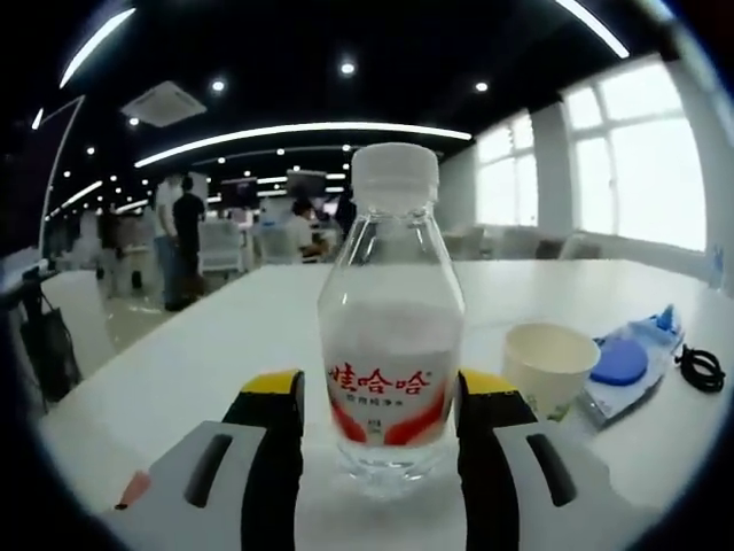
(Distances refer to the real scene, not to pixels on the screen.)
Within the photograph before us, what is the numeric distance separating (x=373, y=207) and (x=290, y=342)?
26.5 centimetres

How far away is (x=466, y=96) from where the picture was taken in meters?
2.858

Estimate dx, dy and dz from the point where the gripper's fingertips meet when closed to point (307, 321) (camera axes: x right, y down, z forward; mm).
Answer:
(-104, 32, 235)

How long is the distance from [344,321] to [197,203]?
3148 millimetres

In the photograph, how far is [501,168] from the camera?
3.312m

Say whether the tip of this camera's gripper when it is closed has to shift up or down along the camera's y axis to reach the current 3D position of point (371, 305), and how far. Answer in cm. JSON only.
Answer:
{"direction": "up", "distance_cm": 3.9}

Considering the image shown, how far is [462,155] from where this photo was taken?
177.18 inches

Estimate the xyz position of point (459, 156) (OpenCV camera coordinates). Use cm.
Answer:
(176.8, -239.5, 464.1)

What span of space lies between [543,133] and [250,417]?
361.4 centimetres

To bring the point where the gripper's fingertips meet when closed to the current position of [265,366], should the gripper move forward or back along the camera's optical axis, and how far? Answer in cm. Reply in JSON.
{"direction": "forward", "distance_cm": 10.6}

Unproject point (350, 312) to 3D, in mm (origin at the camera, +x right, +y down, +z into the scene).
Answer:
(-8, 14, 73)

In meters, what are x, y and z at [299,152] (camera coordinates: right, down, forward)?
(-1.726, -2.598, 4.827)

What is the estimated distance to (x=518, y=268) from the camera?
2.640ft

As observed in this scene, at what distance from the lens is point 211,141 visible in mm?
3052

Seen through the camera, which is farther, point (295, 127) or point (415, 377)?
point (295, 127)

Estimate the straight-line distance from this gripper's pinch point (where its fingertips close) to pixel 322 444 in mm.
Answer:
83

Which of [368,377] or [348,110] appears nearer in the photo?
[368,377]

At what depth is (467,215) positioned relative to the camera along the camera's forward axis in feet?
14.735

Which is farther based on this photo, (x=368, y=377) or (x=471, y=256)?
(x=471, y=256)

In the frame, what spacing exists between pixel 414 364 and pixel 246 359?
0.246 meters

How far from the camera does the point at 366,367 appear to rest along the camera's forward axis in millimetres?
72

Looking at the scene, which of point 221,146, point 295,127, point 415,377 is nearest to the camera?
point 415,377

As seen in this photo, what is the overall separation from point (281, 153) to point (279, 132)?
2.873 ft

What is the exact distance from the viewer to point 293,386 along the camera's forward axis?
0.286ft

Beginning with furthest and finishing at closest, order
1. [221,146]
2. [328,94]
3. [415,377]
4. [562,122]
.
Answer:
1. [221,146]
2. [328,94]
3. [562,122]
4. [415,377]

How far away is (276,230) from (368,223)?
7.853 feet

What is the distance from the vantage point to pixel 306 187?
2982mm
